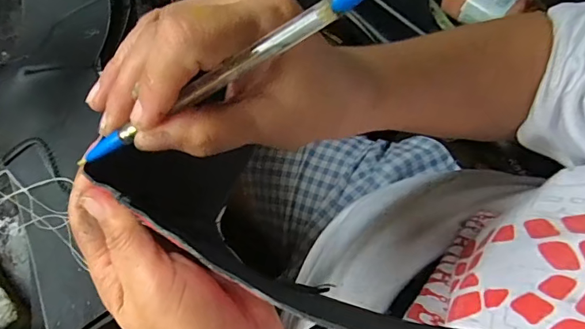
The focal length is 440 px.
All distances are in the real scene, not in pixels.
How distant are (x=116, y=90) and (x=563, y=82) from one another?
25.7 centimetres

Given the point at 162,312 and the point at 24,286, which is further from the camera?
the point at 24,286

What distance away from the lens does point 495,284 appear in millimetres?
263

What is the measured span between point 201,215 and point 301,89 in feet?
0.331

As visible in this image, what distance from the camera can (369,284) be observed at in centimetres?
32.7

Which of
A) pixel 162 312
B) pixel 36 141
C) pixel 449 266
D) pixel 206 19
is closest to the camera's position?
pixel 206 19

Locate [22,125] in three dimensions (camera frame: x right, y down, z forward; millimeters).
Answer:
(-177, -25, 262)

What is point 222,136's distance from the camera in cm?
17.7

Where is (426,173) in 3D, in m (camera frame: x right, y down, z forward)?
(0.134, 0.009, 0.492)

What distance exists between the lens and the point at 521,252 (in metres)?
0.261

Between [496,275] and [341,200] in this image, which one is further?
[341,200]

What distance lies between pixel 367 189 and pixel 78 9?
31.8 centimetres

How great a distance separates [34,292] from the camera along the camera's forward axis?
24.4cm

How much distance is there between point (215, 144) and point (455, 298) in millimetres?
179

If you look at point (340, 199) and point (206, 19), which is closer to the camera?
point (206, 19)

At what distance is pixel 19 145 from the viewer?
26.2 cm

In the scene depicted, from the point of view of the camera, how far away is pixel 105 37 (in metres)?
0.292

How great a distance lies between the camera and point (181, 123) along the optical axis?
0.170 m

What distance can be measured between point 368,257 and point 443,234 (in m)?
0.053

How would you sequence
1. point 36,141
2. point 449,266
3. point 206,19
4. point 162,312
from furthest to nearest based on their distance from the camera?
point 449,266, point 36,141, point 162,312, point 206,19

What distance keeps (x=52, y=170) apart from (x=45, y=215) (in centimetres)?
2.9

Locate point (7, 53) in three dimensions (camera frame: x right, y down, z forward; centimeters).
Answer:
(-22.5, -8.7, 31.3)

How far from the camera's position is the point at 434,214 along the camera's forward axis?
354mm
